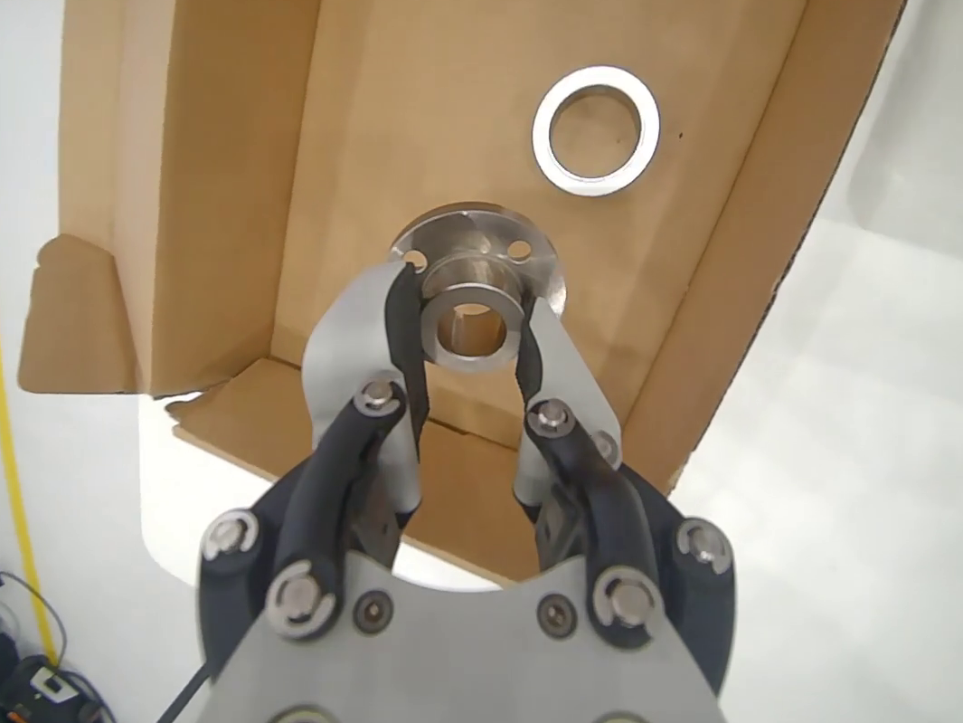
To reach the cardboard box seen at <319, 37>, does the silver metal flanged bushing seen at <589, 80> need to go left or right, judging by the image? left
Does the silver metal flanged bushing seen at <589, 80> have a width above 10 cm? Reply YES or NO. NO
